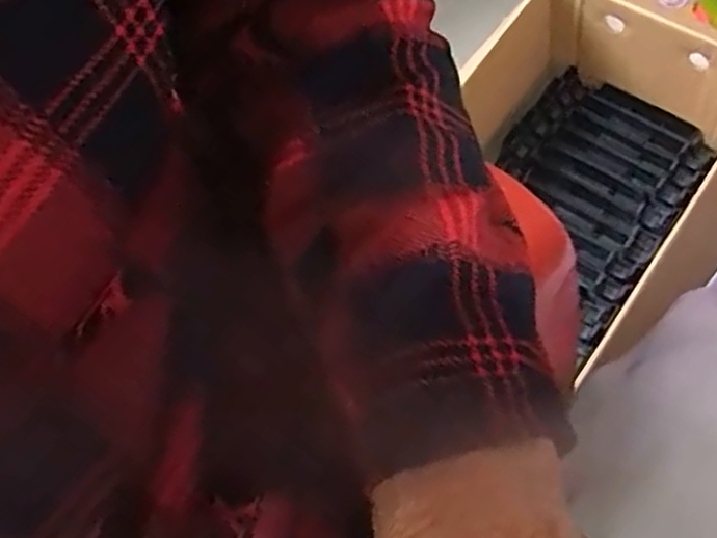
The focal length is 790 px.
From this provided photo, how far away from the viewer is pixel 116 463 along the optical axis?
0.712 feet

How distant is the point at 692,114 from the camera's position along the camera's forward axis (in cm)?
77.0

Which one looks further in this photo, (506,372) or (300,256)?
(300,256)

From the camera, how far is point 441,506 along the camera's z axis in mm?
190

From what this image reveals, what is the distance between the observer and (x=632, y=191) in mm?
790

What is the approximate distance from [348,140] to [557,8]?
2.078 feet

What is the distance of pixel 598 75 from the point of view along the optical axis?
0.835 m

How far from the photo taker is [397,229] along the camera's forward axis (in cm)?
22.7

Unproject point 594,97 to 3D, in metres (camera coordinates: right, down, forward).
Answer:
(0.268, -0.195, 0.847)

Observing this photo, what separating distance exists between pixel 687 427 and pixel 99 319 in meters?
0.178

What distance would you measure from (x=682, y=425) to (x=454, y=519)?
0.335 ft

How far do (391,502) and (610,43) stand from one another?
69.5cm

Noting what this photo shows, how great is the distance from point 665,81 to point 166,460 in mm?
684

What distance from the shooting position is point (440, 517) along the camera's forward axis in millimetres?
189

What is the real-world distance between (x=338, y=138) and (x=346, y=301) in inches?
2.11

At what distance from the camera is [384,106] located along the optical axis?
25.2cm

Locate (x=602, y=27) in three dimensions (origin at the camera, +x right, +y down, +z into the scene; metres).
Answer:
(0.250, -0.248, 0.760)

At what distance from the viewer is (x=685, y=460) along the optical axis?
0.788 feet

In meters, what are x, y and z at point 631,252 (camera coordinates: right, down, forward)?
(0.276, -0.017, 0.765)
